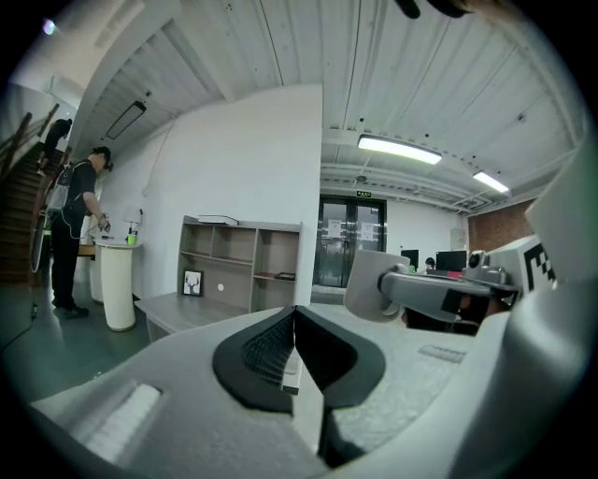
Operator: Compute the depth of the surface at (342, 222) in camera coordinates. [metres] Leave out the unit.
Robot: 3.468
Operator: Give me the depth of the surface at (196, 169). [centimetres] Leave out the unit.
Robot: 105.3
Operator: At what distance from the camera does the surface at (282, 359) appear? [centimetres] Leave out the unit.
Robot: 8.2
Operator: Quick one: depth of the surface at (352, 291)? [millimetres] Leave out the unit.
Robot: 162
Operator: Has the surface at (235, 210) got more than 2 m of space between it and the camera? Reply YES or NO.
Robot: NO
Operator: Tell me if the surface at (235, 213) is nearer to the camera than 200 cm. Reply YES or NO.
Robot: YES
